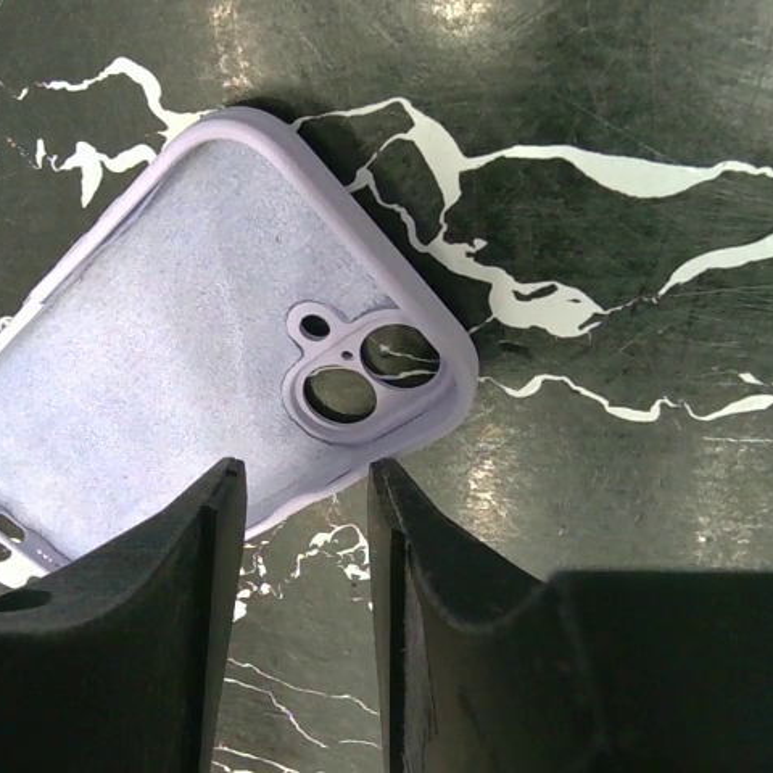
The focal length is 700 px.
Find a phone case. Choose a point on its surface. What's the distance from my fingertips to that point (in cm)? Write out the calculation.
Where the fingertips would meet: at (302, 476), depth ≈ 14.9 cm
Phone case: at (208, 306), depth ≈ 15.1 cm
Forward = object depth − fingertip depth = 15.1 − 14.9 = 0.2 cm
Right of the fingertips ≈ -2.0 cm
Down from the fingertips ≈ -3.6 cm
Straight-line distance = √(forward² + right² + down²) = √(0.2² + (-2.0)² + (-3.6)²) = 4.1 cm
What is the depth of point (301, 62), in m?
0.119
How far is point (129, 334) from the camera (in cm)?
16.0
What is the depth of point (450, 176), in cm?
12.3
